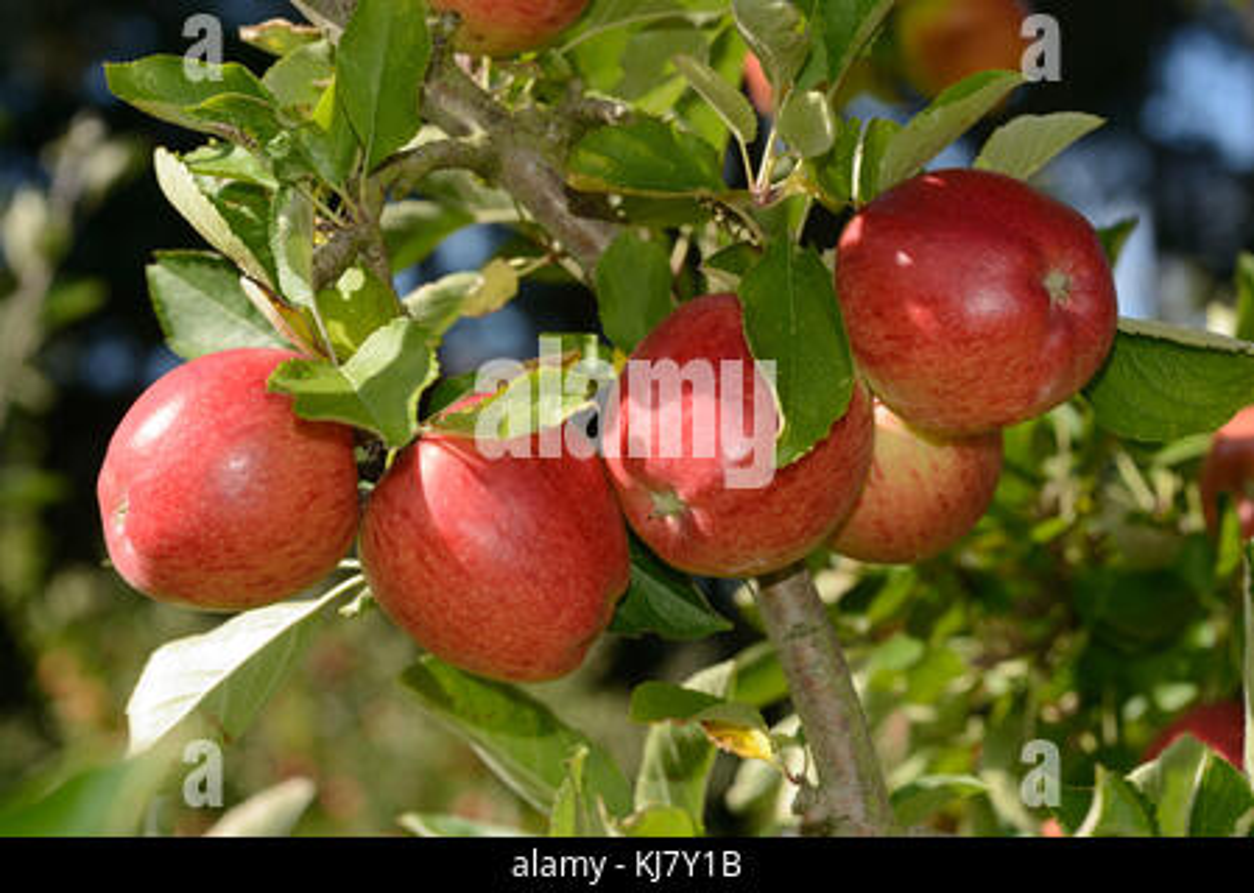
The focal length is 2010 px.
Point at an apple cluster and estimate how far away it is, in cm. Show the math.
Location: (559, 523)
Endpoints: (124, 573), (1112, 330)
Size in pixels = √((1112 − 124)² + (573 − 330)²) = 1017 px
Actual size ≈ 26.1 cm
Depth = focal length × actual size / size in pixels = 2010 × 26.1 / 1017 = 51.6 cm
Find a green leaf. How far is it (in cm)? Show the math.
Location: (515, 735)
Endpoints: (406, 671), (629, 807)
Size in pixels = √((629 − 406)² + (807 − 671)²) = 261 px
Actual size ≈ 7.9 cm
Depth = focal length × actual size / size in pixels = 2010 × 7.9 / 261 = 60.8 cm
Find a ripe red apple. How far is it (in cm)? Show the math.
Location: (724, 456)
Endpoints: (638, 347), (802, 556)
Size in pixels = √((802 − 638)² + (556 − 347)²) = 266 px
Actual size ≈ 6.8 cm
Depth = focal length × actual size / size in pixels = 2010 × 6.8 / 266 = 51.4 cm
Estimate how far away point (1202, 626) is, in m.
0.734
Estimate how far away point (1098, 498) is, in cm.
75.2
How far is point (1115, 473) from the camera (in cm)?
77.3
